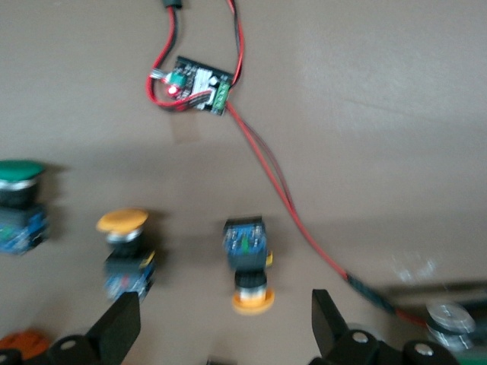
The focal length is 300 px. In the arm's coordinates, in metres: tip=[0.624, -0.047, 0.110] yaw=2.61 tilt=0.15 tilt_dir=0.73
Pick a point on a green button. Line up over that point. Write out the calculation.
Green button: at (20, 204)
Spot straight below the gripper: (238, 237)
Offset right in the image ~ -0.188 m
Offset up in the image ~ 0.028 m
Image right, in the arm's axes = (cos(yaw), sin(yaw)) = (cos(2.61), sin(2.61)) = (-0.862, 0.507)
Image up, in the arm's axes = (-sin(yaw), cos(yaw)) = (-0.507, -0.862)
Move = offset right * image right + offset up * image up = -0.188 * (-0.862, 0.507) + 0.028 * (-0.507, -0.862) = (0.148, -0.119) m
New position = tip + move = (0.624, -0.047) + (0.148, -0.119) = (0.772, -0.166) m
Length of the move = sqrt(0.148**2 + (-0.119)**2) = 0.190 m
Lined up to begin with (within 0.02 m)? 0.190 >= 0.02, so no
